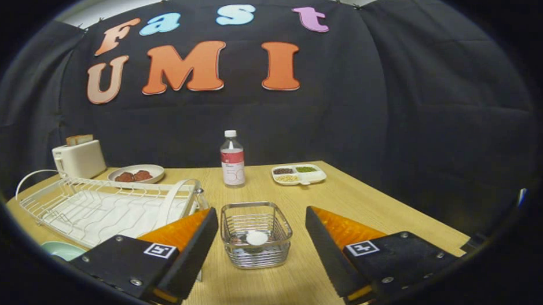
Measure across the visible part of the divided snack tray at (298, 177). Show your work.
Physical size ≈ 16.3 cm
Opposite edges: (272, 175), (325, 173)
Size in pixels = √((325 - 272)² + (175 - 173)²) = 53 px
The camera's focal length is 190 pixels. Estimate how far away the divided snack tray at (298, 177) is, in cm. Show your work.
Depth = focal length × physical size / size in pixels = 190 × 16.3 / 53 = 58.4 cm
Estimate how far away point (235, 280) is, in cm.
19.3
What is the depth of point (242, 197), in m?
0.461
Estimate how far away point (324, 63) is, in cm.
73.3
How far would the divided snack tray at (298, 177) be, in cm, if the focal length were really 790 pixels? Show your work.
Depth = focal length × physical size / size in pixels = 790 × 16.3 / 53 = 243.0 cm
